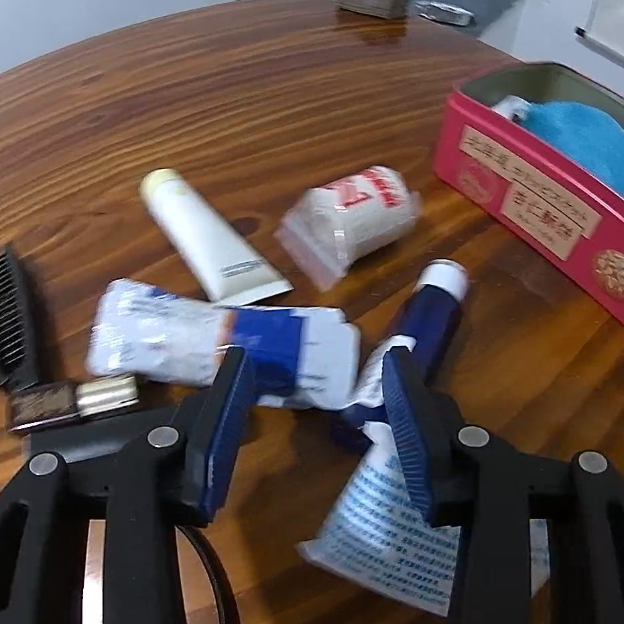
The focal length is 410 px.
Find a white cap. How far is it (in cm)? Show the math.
Pixel: (448, 275)
Edge pixels: (421, 273), (468, 283)
Span in the image = sqrt((468 - 421)^2 + (283 - 273)^2) = 48 px
True span ≈ 2.1 cm
Depth = focal length * true span / span in the image = 410 * 2.1 / 48 = 17.9 cm
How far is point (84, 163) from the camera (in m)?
0.262
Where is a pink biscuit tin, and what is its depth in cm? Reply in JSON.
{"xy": [620, 257], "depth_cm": 16.3}
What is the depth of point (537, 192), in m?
0.193
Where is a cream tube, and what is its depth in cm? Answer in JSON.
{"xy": [232, 273], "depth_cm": 17.5}
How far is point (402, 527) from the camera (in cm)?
9.5
